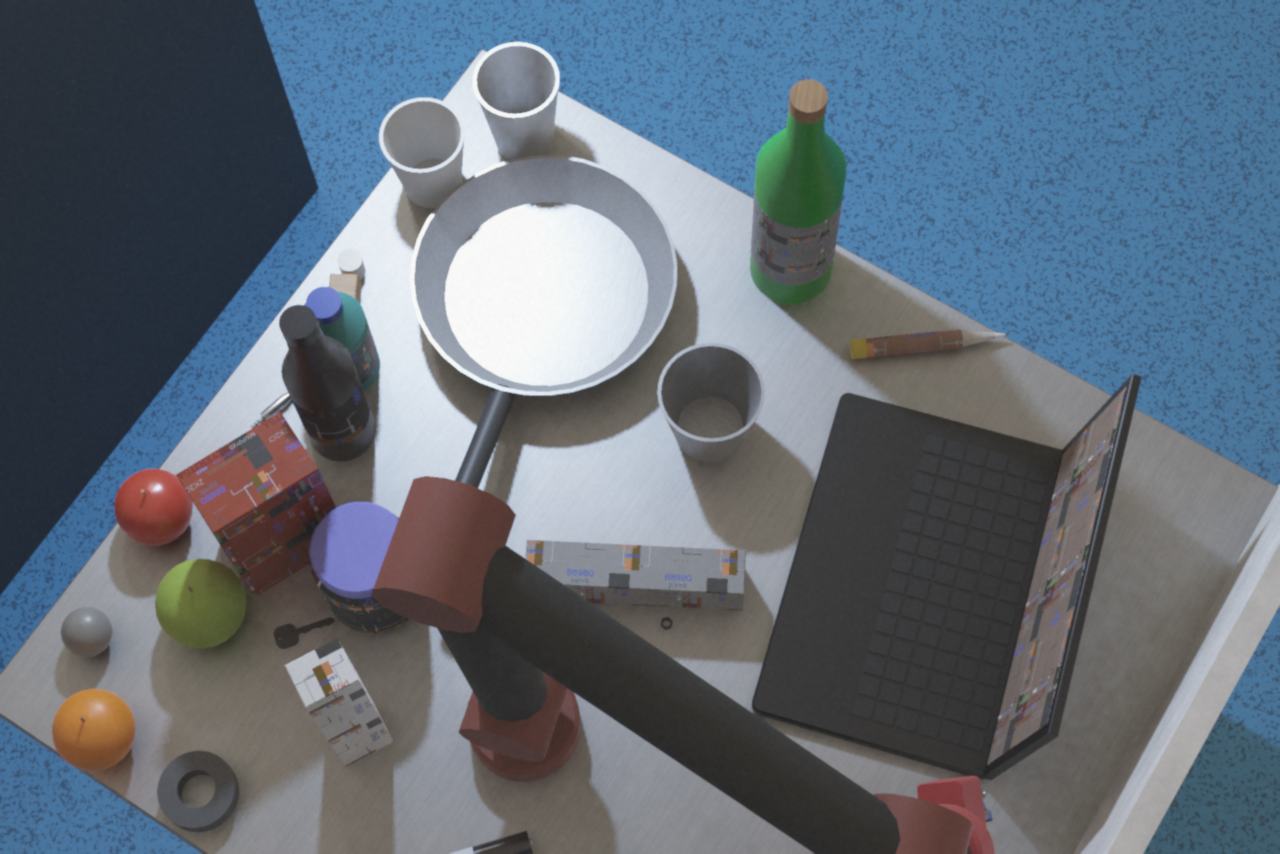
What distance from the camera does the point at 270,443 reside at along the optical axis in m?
1.668

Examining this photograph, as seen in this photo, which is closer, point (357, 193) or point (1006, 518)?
point (1006, 518)

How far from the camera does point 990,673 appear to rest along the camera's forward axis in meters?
1.746

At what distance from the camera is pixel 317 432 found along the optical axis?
1.784 meters

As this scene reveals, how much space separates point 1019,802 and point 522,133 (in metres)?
0.735

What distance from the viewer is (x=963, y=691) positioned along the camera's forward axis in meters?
1.741

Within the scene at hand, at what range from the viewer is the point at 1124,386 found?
166.2 centimetres

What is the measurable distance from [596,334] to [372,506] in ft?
0.953

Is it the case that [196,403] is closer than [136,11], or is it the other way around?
[136,11]

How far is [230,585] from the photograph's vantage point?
174.3 cm

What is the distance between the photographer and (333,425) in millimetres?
1767

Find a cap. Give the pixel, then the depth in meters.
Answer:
(351, 262), 1.892 meters

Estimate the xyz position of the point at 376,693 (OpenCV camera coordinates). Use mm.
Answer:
(-224, 227, 1764)

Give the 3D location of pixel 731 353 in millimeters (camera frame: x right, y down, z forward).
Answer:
(79, -63, 1790)

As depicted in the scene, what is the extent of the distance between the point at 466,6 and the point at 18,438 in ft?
2.821

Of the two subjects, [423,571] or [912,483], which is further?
[912,483]

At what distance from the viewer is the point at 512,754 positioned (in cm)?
167.1

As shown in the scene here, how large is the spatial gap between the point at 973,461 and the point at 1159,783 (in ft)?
1.555
